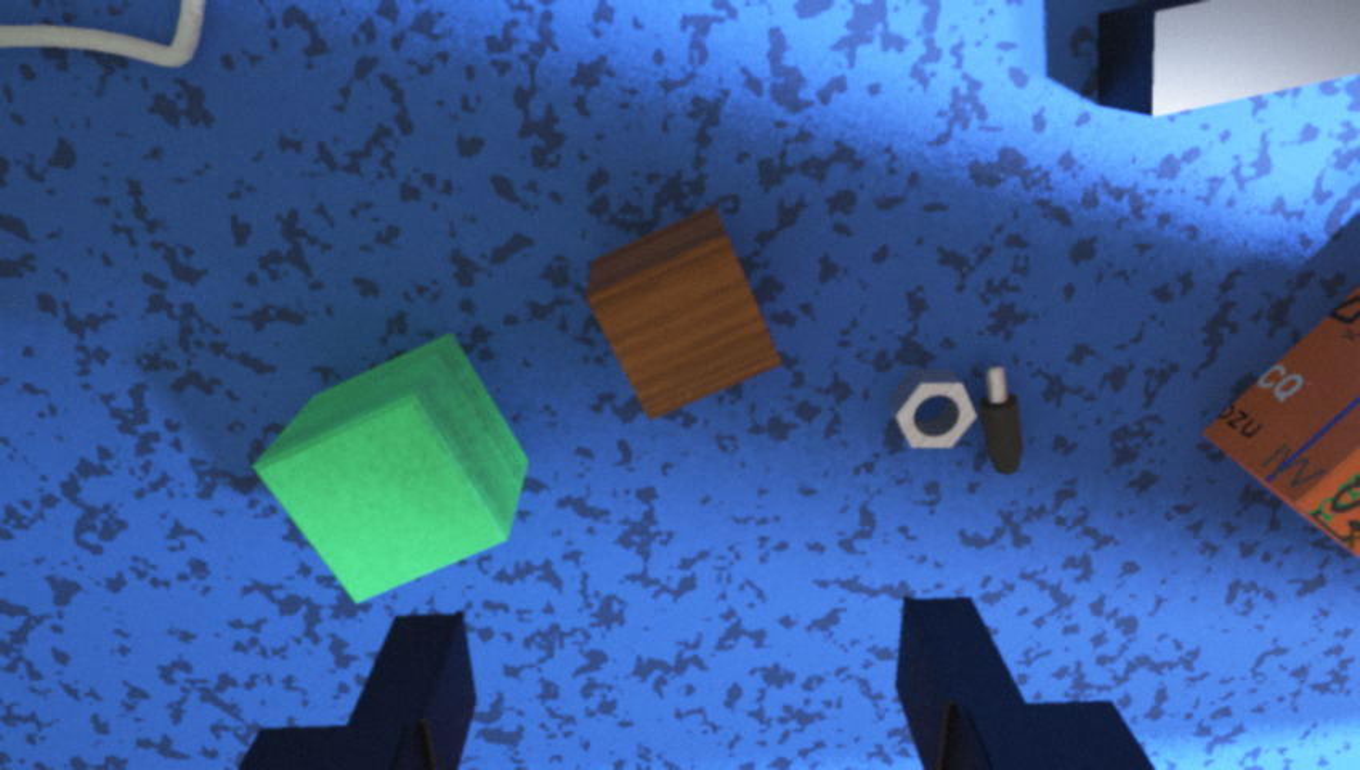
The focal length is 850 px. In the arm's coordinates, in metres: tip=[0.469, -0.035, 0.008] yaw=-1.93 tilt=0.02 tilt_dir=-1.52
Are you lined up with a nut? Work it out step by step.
Nut: pixel (940, 424)
Where the gripper would land: (669, 392)
Gap right in the image: about 0.076 m
Gap up in the image: about -0.011 m
Image right, in the arm's axes = (cos(yaw), sin(yaw)) = (cos(-1.93), sin(-1.93)) = (-0.352, -0.936)
Image up, in the arm's axes = (-sin(yaw), cos(yaw)) = (0.936, -0.352)
Move = gap right * image right + gap up * image up = 0.076 * (-0.352, -0.936) + (-0.011) * (0.936, -0.352) = (-0.037, -0.067) m
Goal = tip + move = (0.469, -0.035) + (-0.037, -0.067) = (0.432, -0.102) m
Distance to move = sqrt((-0.037)^2 + (-0.067)^2) = 0.077 m
Lined up (within 0.02 m)? 0.077 >= 0.02, so no
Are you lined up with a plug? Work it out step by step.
Plug: pixel (1001, 421)
Where the gripper would land: (669, 392)
Gap right in the image: about 0.090 m
Gap up in the image: about -0.008 m
Image right, in the arm's axes = (cos(yaw), sin(yaw)) = (cos(-1.93), sin(-1.93)) = (-0.352, -0.936)
Image up, in the arm's axes = (-sin(yaw), cos(yaw)) = (0.936, -0.352)
Move = gap right * image right + gap up * image up = 0.090 * (-0.352, -0.936) + (-0.008) * (0.936, -0.352) = (-0.039, -0.081) m
Goal = tip + move = (0.469, -0.035) + (-0.039, -0.081) = (0.430, -0.116) m
Distance to move = sqrt((-0.039)^2 + (-0.081)^2) = 0.090 m
Lined up (within 0.02 m)? 0.090 >= 0.02, so no
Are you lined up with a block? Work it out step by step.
Block: pixel (680, 313)
Where the gripper would land: (669, 392)
Gap right in the image: about 0.003 m
Gap up in the image: about 0.034 m
Image right, in the arm's axes = (cos(yaw), sin(yaw)) = (cos(-1.93), sin(-1.93)) = (-0.352, -0.936)
Image up, in the arm's axes = (-sin(yaw), cos(yaw)) = (0.936, -0.352)
Move = gap right * image right + gap up * image up = 0.003 * (-0.352, -0.936) + 0.034 * (0.936, -0.352) = (0.031, -0.015) m
Goal = tip + move = (0.469, -0.035) + (0.031, -0.015) = (0.500, -0.050) m
Distance to move = sqrt(0.031^2 + (-0.015)^2) = 0.034 m
Lined up (within 0.02 m)? 0.034 >= 0.02, so no
